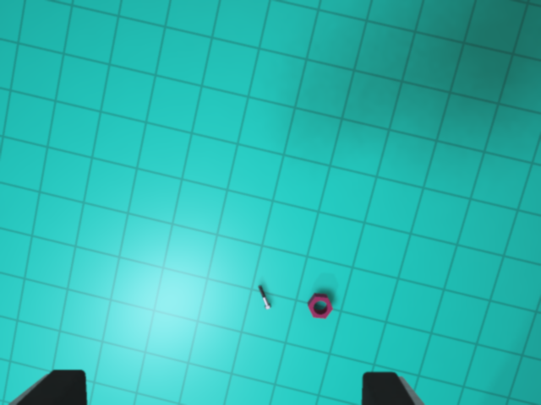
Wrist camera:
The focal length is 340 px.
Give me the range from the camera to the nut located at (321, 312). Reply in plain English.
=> Close to 26 centimetres.
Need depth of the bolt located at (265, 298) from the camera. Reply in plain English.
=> Somewhere near 26 centimetres.
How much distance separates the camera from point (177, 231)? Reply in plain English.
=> I'd estimate 26 centimetres.
